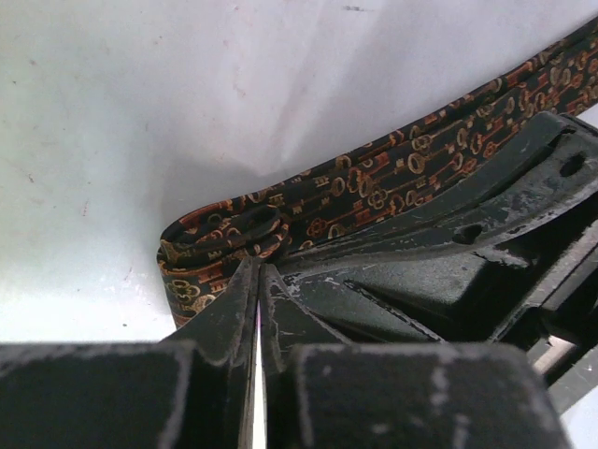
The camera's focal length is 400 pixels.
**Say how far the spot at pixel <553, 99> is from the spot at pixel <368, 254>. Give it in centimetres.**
20.7 cm

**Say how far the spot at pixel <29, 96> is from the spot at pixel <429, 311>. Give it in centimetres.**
15.4 cm

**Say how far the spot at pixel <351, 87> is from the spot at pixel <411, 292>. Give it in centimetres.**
9.8 cm

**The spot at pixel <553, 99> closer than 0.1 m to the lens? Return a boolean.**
false

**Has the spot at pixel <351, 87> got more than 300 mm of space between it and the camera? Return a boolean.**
false

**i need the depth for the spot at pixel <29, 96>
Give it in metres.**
0.118 m

